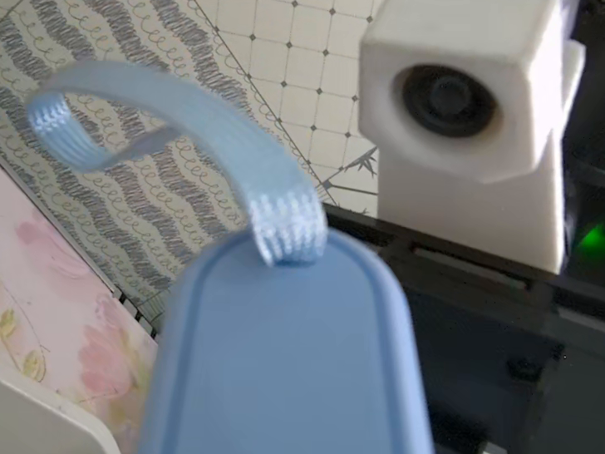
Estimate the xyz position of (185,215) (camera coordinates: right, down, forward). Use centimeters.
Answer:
(-14.9, -1.4, 69.6)

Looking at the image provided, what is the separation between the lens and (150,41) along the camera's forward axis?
0.61m

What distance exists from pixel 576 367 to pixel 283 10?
533mm

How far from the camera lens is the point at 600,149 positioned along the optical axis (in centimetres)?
18.9

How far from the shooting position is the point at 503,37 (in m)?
0.10

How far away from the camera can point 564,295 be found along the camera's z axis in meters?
0.15

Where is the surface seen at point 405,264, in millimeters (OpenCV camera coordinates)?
(27, 9, 153)

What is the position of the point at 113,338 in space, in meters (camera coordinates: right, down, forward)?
(-0.209, 0.114, 0.608)

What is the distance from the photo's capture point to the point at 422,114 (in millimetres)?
122

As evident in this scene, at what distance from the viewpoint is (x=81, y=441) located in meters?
0.32

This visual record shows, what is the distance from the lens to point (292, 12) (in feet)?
1.95

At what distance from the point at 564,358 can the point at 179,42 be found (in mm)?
561

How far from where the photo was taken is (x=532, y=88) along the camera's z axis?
0.337ft

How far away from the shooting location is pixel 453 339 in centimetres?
15.1
